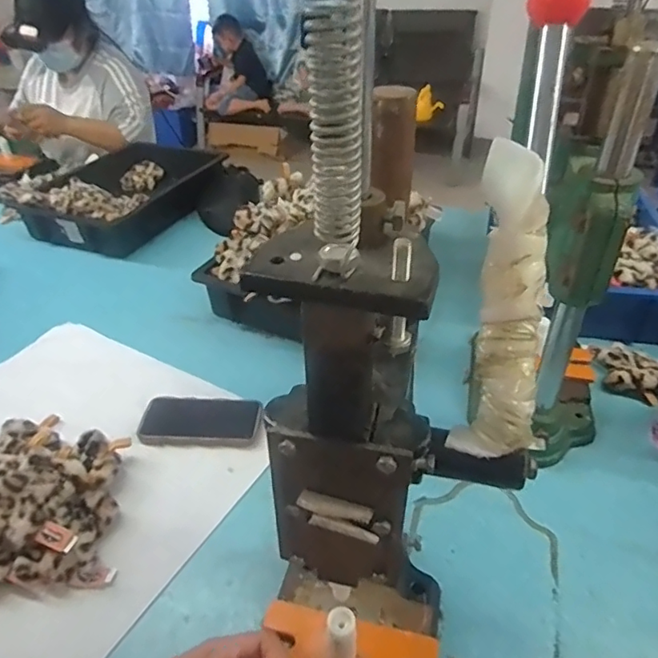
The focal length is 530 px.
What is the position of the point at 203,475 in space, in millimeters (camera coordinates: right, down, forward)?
(-166, 195, 707)

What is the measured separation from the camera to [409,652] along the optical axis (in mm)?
481

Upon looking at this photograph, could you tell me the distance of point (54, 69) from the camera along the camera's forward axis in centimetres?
158.8

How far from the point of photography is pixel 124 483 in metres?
0.69

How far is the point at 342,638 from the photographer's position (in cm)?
44.1

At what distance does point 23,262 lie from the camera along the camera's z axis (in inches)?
47.42

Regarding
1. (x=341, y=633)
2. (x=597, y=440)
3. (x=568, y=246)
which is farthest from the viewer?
(x=597, y=440)

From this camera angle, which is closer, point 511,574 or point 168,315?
point 511,574

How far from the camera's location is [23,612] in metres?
0.57

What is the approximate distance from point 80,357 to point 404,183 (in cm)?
73.4

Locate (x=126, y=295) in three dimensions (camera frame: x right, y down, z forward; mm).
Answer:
(-394, -64, 1036)

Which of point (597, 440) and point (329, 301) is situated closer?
point (329, 301)

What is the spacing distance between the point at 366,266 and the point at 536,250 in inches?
5.26

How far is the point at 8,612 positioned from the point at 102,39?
1.59 metres

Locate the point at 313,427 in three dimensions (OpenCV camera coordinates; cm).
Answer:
(-0.8, 5.4, 28.9)

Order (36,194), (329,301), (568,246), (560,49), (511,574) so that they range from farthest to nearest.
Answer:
(36,194), (511,574), (568,246), (560,49), (329,301)

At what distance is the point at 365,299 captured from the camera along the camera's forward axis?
8.91 inches

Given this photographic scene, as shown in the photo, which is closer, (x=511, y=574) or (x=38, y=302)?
(x=511, y=574)

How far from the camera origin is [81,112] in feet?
5.43

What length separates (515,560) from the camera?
1.975ft

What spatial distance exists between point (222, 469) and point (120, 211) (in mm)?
728

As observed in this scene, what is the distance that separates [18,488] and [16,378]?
307mm

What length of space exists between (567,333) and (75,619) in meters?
0.62
